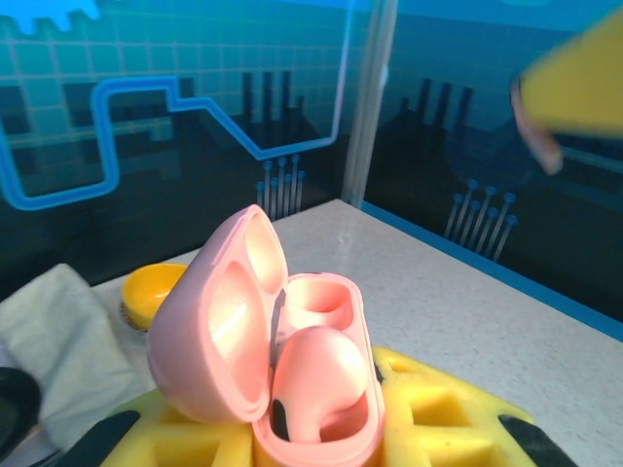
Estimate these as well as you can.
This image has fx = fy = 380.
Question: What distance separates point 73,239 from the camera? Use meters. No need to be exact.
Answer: 0.53 meters

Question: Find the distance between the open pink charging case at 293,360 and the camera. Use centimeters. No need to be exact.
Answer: 6 centimeters

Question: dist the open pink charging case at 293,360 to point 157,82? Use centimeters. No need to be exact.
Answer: 56 centimeters

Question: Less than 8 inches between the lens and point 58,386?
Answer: no

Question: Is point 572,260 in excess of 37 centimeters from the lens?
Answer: yes

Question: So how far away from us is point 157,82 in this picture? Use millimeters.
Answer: 525 millimeters

